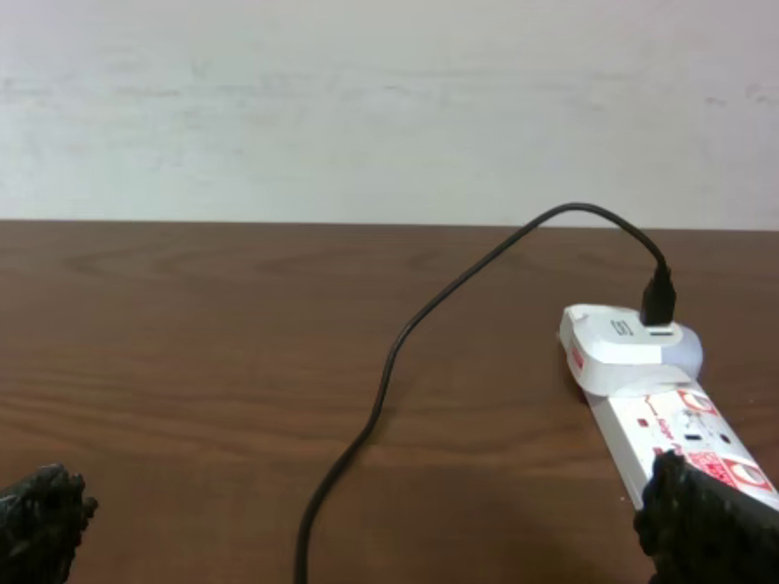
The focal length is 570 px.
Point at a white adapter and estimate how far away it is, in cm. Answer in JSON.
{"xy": [635, 364], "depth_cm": 31.9}
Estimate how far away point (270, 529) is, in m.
0.286
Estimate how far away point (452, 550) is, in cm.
27.2
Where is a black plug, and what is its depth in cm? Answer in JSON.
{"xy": [658, 303], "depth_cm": 32.6}
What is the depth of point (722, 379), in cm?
37.5
